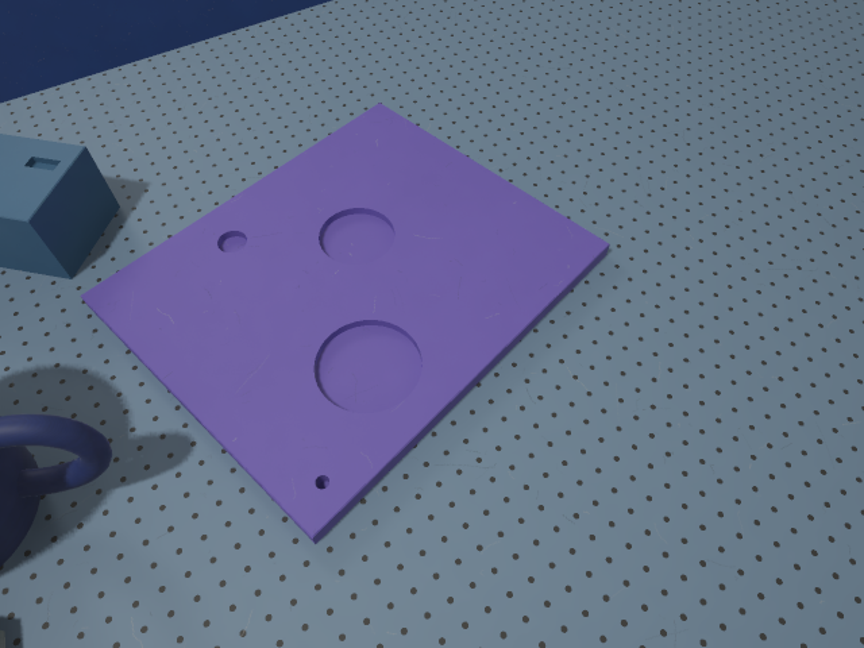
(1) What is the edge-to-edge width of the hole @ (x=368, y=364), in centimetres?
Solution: 4.6 cm
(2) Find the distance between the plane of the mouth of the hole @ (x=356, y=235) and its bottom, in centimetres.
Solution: 0.4 cm
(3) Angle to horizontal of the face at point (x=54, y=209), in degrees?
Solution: 90°
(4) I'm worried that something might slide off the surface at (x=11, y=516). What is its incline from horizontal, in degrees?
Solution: 82°
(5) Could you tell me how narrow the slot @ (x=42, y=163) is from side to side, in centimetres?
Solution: 0.7 cm
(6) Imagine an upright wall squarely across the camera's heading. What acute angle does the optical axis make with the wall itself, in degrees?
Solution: 34°
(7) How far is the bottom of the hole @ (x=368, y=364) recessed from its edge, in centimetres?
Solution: 0.4 cm
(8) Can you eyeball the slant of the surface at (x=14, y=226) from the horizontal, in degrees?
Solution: 89°
